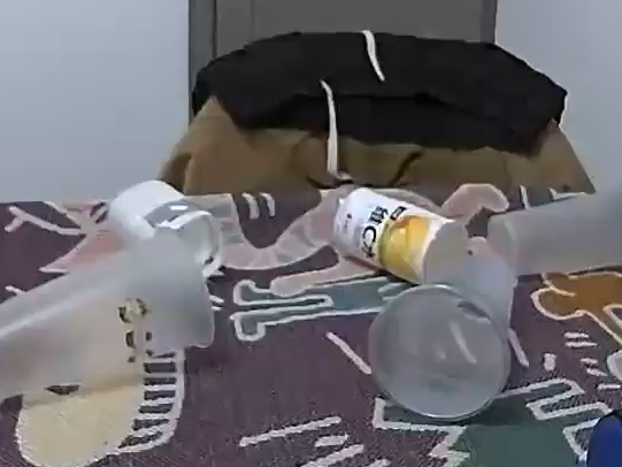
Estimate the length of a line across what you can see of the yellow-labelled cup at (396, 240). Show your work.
Physical size: about 6.2 cm
Endpoints: (383, 271), (412, 204)
Apparent size = sqrt((412 - 383)^2 + (271 - 204)^2) = 73 px
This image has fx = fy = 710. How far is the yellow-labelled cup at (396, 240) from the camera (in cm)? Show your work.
Distance from the camera = focal length * physical size / apparent size = 710 * 6.2 / 73 = 60.3 cm
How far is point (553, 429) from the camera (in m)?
0.403
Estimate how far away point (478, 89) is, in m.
0.895
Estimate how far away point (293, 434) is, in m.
0.402
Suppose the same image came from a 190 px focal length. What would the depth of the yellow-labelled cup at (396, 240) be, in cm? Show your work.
Distance from the camera = focal length * physical size / apparent size = 190 * 6.2 / 73 = 16.1 cm
